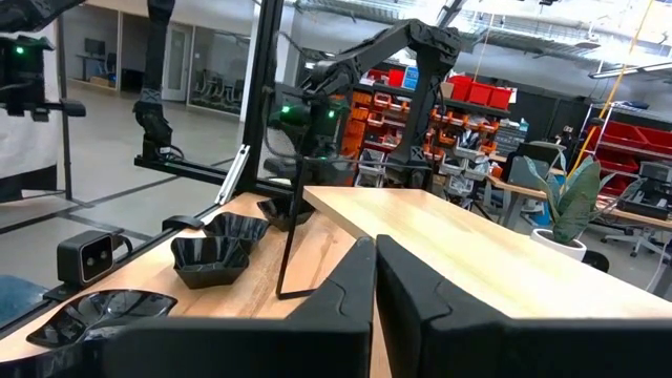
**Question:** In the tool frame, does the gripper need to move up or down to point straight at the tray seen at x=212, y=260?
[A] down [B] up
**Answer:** [A]

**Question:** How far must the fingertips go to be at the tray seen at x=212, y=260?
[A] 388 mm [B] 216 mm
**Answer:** [A]

